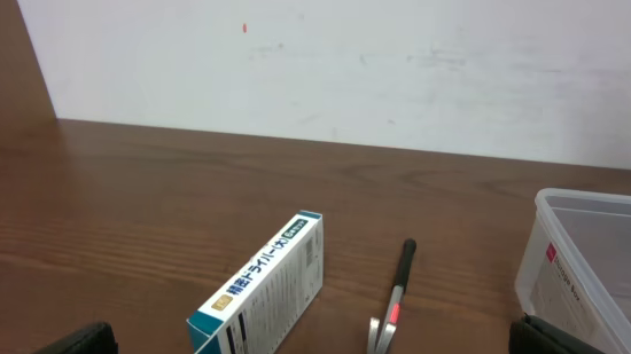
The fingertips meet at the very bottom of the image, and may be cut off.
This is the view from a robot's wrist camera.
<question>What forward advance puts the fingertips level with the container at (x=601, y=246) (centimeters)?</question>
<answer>19.5 cm.</answer>
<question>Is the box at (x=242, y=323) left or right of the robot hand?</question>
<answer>Left.</answer>
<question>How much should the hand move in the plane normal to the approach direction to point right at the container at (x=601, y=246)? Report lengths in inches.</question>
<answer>Right by 9.2 in and down by 3.8 in.</answer>
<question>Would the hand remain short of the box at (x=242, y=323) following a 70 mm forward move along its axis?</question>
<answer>Yes.</answer>
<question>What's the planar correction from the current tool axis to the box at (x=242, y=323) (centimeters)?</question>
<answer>Left by 4.9 cm and down by 9.2 cm.</answer>
